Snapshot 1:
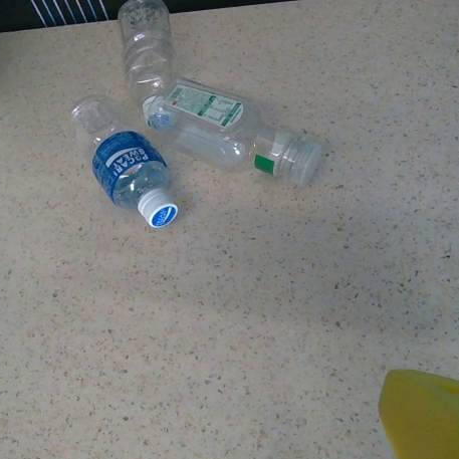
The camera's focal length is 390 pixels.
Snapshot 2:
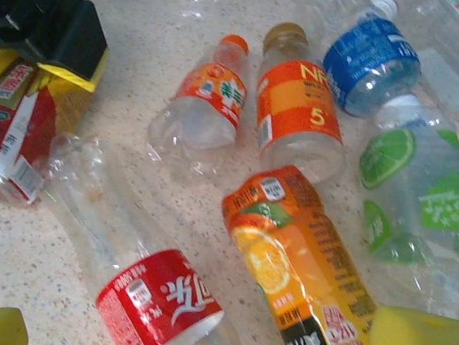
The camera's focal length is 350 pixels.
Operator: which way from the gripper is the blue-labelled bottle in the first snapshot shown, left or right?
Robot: Left.
